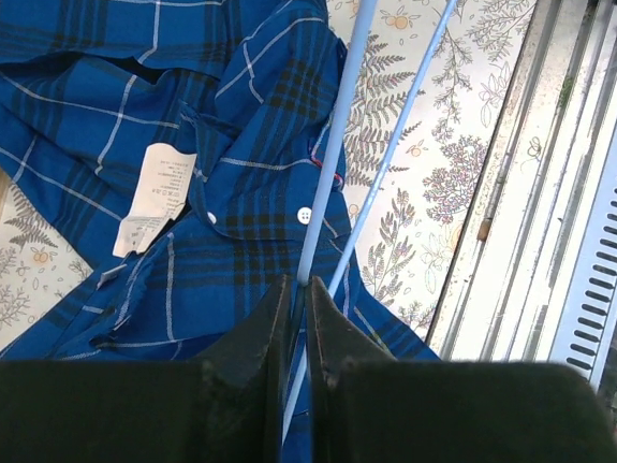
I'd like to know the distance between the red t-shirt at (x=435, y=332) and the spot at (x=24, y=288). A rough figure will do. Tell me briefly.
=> The camera can't see the red t-shirt from here.
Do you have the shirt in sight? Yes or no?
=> yes
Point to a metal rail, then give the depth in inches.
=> (x=593, y=212), 13 inches
